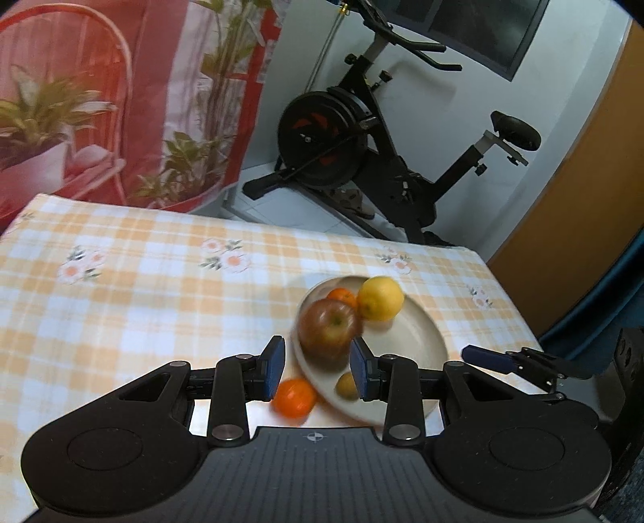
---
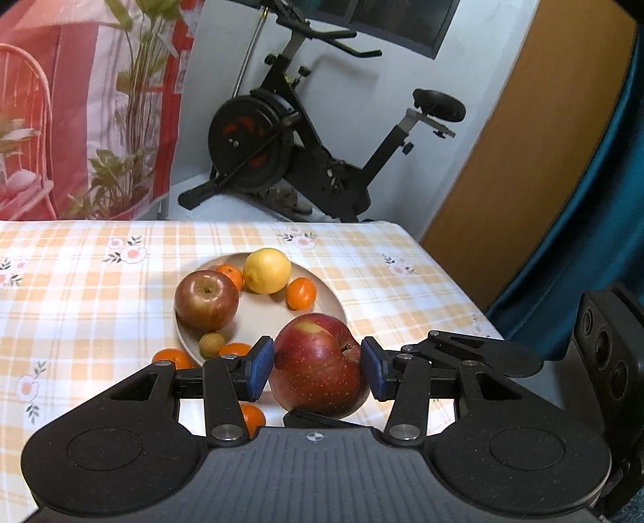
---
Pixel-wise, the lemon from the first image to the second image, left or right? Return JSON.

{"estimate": "left"}

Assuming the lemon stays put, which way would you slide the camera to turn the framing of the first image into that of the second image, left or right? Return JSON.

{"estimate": "right"}

